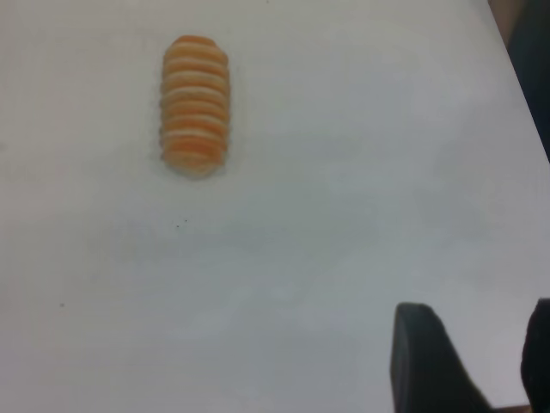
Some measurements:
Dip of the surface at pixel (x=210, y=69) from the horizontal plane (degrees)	22
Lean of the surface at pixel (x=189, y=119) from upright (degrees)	89
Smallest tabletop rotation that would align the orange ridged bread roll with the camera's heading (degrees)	4
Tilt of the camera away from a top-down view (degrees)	26
